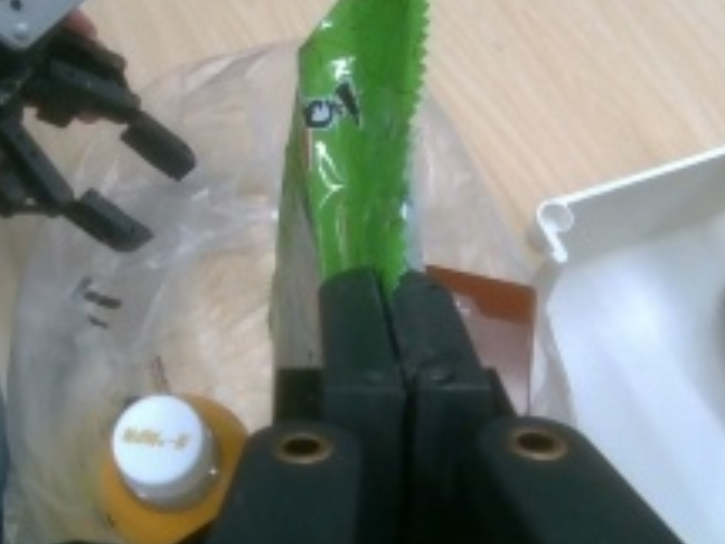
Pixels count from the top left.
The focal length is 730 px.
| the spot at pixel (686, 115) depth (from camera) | 53.2 cm |
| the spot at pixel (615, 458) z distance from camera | 40.7 cm |
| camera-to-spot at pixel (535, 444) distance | 7.4 cm |
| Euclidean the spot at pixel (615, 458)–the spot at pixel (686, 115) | 26.2 cm |
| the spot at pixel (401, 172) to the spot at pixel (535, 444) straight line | 5.2 cm |
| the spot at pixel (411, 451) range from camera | 8.1 cm |
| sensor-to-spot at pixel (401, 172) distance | 11.3 cm |
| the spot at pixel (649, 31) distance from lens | 56.9 cm |
